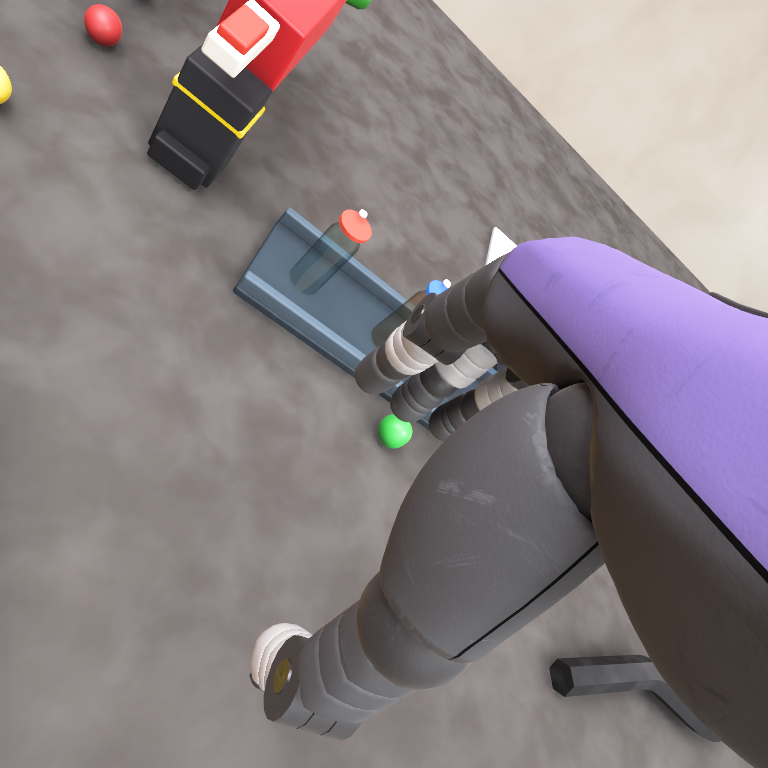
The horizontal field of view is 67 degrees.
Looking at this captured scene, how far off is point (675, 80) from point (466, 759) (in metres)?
2.762

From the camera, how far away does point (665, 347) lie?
0.072 m

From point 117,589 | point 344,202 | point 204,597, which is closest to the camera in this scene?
point 117,589

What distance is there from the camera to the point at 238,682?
306 mm

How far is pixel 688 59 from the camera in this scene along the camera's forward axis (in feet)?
7.627

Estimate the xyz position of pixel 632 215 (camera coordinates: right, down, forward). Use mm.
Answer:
(440, -298, 1026)

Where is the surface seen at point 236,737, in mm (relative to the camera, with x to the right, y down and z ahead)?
(-75, 180, 294)

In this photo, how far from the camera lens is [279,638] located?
136 millimetres

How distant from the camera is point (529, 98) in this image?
101.40 inches

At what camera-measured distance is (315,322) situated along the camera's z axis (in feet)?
1.369

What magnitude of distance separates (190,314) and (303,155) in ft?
0.730

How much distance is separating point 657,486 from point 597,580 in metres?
0.523

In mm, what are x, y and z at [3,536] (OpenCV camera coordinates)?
(-177, 71, 270)

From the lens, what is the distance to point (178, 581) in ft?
1.012

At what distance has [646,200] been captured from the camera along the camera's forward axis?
278.8cm

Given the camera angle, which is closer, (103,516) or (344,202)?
(103,516)

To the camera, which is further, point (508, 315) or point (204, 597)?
point (204, 597)

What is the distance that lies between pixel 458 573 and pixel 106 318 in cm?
32.0

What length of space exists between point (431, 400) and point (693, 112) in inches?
112.36

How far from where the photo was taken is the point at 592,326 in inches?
3.43

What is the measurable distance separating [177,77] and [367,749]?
0.431 m

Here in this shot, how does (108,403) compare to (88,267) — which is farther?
(88,267)

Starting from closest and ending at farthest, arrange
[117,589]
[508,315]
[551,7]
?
[508,315], [117,589], [551,7]
